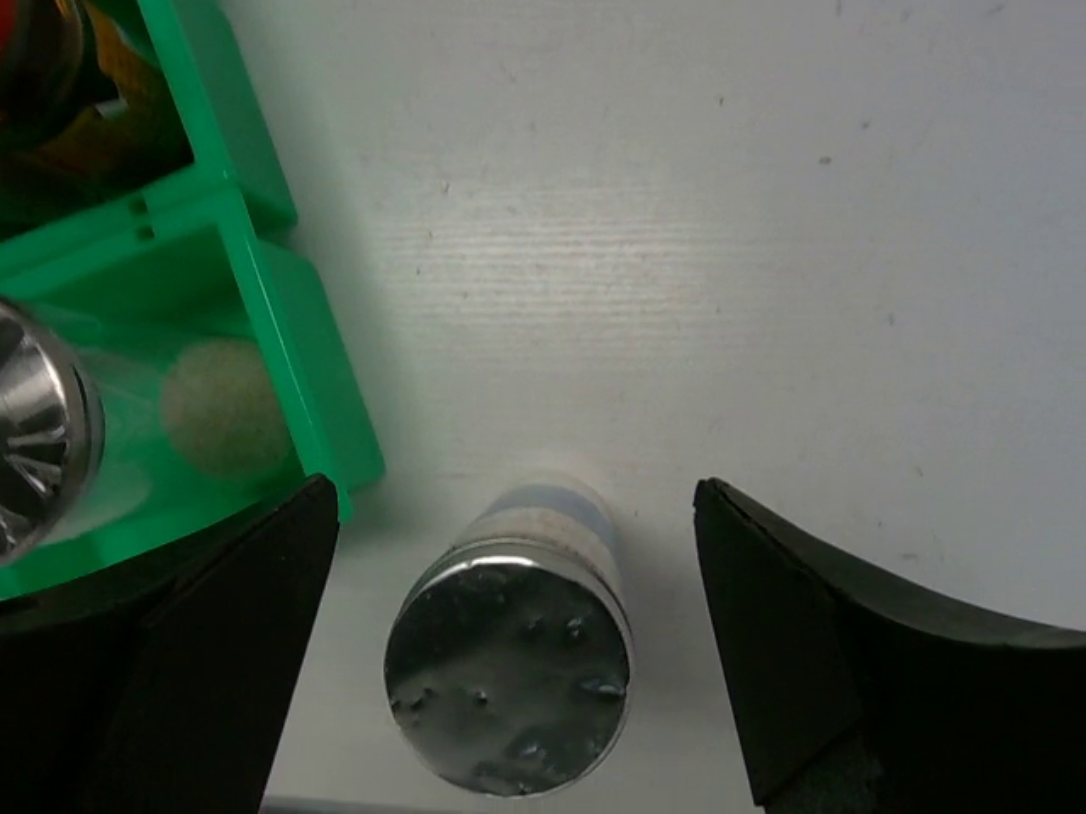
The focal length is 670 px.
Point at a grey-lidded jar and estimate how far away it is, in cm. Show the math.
Pixel: (511, 645)
Edges: (385, 659), (628, 623)
Apparent span = √((628 − 385)² + (659 − 623)²) = 246 px
Real span ≈ 5.6 cm
Distance from the camera = focal length × real span ÷ apparent span = 670 × 5.6 ÷ 246 = 15.3 cm
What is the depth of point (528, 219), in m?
0.293
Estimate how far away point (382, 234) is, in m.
0.299
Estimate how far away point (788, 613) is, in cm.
9.3
